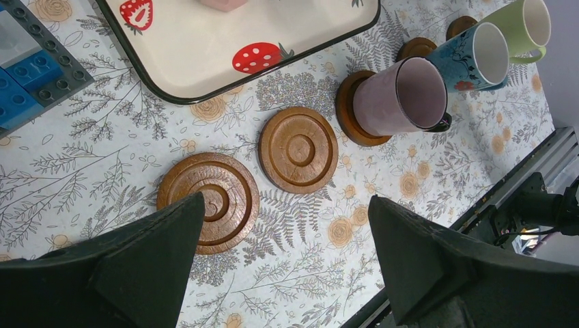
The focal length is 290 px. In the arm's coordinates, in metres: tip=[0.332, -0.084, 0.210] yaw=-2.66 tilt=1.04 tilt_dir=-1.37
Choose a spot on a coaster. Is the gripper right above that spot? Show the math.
Coaster: at (209, 173)
Going straight down, the gripper lands at: (212, 200)
Gap right in the picture ≈ -0.004 m
Gap up in the picture ≈ 0.029 m
Picture right, in the arm's axes = (cos(yaw), sin(yaw)) = (cos(-2.66), sin(-2.66)) = (-0.886, -0.463)
Picture up, in the arm's axes = (-sin(yaw), cos(yaw)) = (0.463, -0.886)
Move = gap right × picture right + gap up × picture up = -0.004 × (-0.886, -0.463) + 0.029 × (0.463, -0.886) = (0.017, -0.024) m
Target = tip + move = (0.332, -0.084) + (0.017, -0.024) = (0.349, -0.108) m
Length of the move = √(0.017² + (-0.024)²) = 0.029 m
Lined up (within 0.02 m)? 0.029 ≥ 0.02, so no
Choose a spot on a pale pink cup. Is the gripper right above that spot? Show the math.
Pale pink cup: at (384, 108)
Going straight down, the gripper lands at: (212, 200)
Gap right in the picture ≈ 0.187 m
Gap up in the picture ≈ 0.110 m
Picture right, in the arm's axes = (cos(yaw), sin(yaw)) = (cos(-2.66), sin(-2.66)) = (-0.886, -0.463)
Picture up, in the arm's axes = (-sin(yaw), cos(yaw)) = (0.463, -0.886)
Move = gap right × picture right + gap up × picture up = 0.187 × (-0.886, -0.463) + 0.110 × (0.463, -0.886) = (-0.115, -0.184) m
Target = tip + move = (0.332, -0.084) + (-0.115, -0.184) = (0.217, -0.268) m
Length of the move = √((-0.115)² + (-0.184)²) = 0.217 m
Lined up (within 0.02 m)? 0.217 ≥ 0.02, so no
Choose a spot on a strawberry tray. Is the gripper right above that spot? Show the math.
Strawberry tray: at (199, 49)
Going straight down, the gripper lands at: (212, 200)
Gap right in the picture ≈ -0.021 m
Gap up in the picture ≈ 0.168 m
Picture right, in the arm's axes = (cos(yaw), sin(yaw)) = (cos(-2.66), sin(-2.66)) = (-0.886, -0.463)
Picture up, in the arm's axes = (-sin(yaw), cos(yaw)) = (0.463, -0.886)
Move = gap right × picture right + gap up × picture up = -0.021 × (-0.886, -0.463) + 0.168 × (0.463, -0.886) = (0.096, -0.139) m
Target = tip + move = (0.332, -0.084) + (0.096, -0.139) = (0.428, -0.223) m
Length of the move = √(0.096² + (-0.139)²) = 0.169 m
Lined up (within 0.02 m)? 0.169 ≥ 0.02, so no
